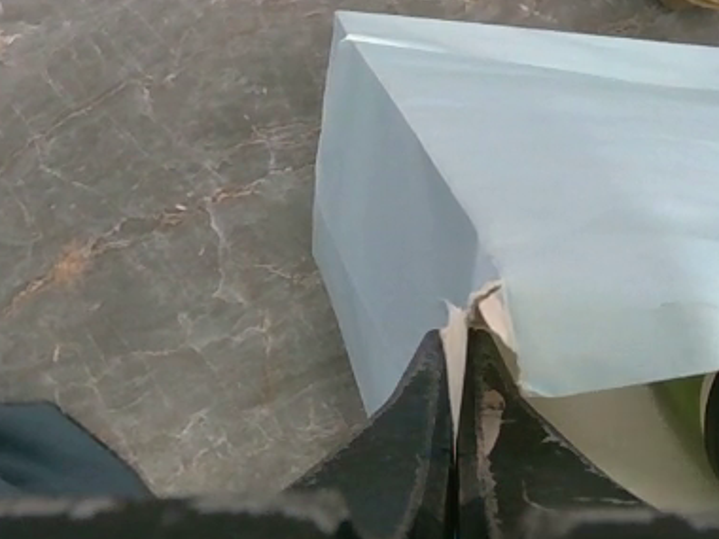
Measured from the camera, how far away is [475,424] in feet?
0.33

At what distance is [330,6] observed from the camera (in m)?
0.40

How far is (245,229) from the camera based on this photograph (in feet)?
1.23

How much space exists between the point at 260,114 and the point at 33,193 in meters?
0.10

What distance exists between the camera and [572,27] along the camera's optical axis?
1.359 ft

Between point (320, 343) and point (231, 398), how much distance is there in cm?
4.4

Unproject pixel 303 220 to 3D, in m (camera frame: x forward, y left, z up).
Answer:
(0.379, 0.024, 0.023)

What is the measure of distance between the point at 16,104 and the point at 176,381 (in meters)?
0.14

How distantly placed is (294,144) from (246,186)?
0.03m

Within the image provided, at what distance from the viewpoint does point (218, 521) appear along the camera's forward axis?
3.5cm

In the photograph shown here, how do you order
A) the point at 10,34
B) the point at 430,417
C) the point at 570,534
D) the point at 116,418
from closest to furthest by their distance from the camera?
the point at 570,534 → the point at 430,417 → the point at 116,418 → the point at 10,34

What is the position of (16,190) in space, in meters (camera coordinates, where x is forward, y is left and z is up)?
(0.367, 0.143, 0.034)

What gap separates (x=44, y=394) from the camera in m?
0.35

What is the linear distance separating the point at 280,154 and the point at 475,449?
30.4 centimetres

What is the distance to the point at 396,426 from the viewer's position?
0.10 m

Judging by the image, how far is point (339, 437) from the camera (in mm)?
364

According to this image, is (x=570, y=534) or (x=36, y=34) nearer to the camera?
(x=570, y=534)

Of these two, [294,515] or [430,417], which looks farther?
[430,417]

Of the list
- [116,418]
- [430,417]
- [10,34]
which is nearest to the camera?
[430,417]

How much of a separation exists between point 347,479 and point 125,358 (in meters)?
0.29

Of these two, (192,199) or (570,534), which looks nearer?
(570,534)

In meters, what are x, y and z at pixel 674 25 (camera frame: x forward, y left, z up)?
(0.423, -0.171, 0.133)

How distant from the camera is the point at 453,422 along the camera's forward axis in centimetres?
10.1
